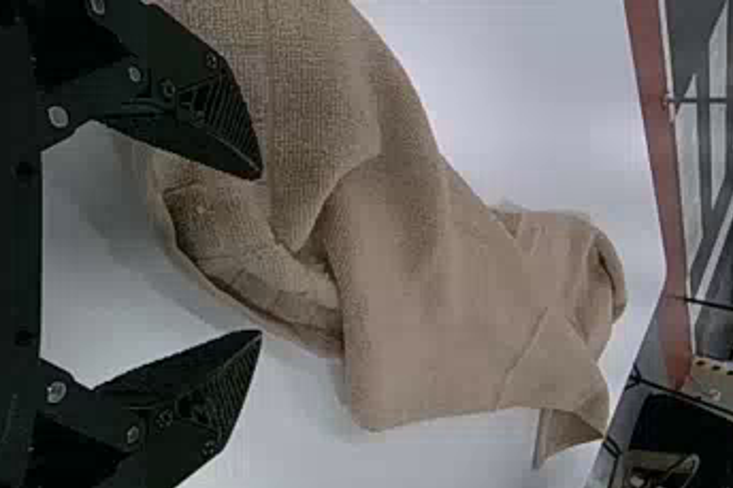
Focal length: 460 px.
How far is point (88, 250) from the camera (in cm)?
18.4
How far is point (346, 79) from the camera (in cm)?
22.2
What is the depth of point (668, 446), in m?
4.354
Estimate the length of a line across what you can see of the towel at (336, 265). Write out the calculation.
Real span ≈ 14.0 cm
Opposite edges: (275, 333), (440, 151)
Apparent span = sqrt((440 - 275)^2 + (333 - 151)^2) = 246 px
